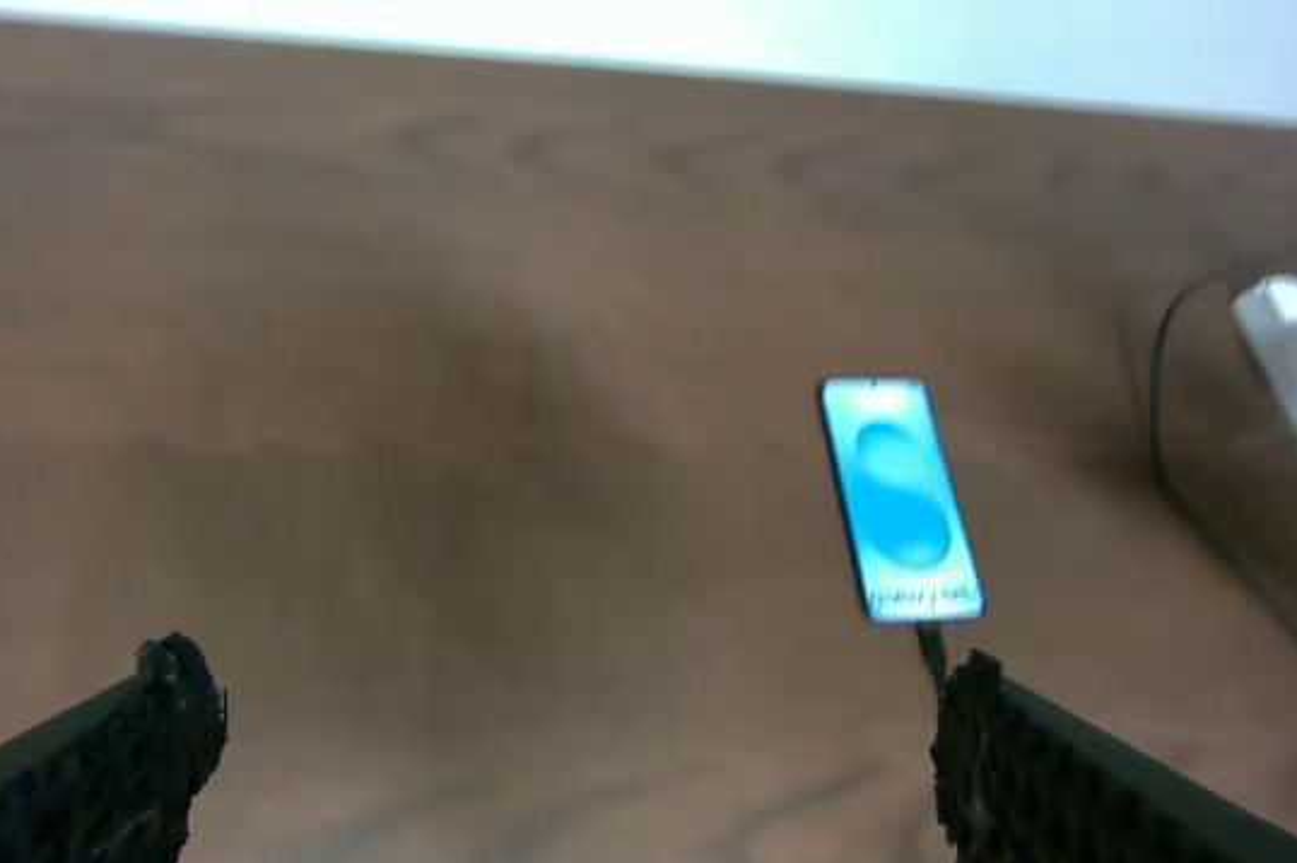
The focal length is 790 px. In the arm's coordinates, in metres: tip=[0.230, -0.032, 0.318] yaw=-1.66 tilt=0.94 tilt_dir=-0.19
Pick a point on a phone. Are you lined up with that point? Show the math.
Phone: at (917, 574)
Where the gripper would land if lowered vertically: (480, 803)
Gap right in the image ≈ 0.252 m
Gap up in the image ≈ 0.127 m
Image right, in the arm's axes = (cos(yaw), sin(yaw)) = (cos(-1.66), sin(-1.66)) = (-0.089, -0.996)
Image up, in the arm's axes = (-sin(yaw), cos(yaw)) = (0.996, -0.089)
Move = gap right × image right + gap up × image up = 0.252 × (-0.089, -0.996) + 0.127 × (0.996, -0.089) = (0.104, -0.262) m
Goal = tip + move = (0.230, -0.032) + (0.104, -0.262) = (0.334, -0.294) m
Distance to move = √(0.104² + (-0.262)²) = 0.282 m
Lined up (within 0.02 m)? 0.282 ≥ 0.02, so no
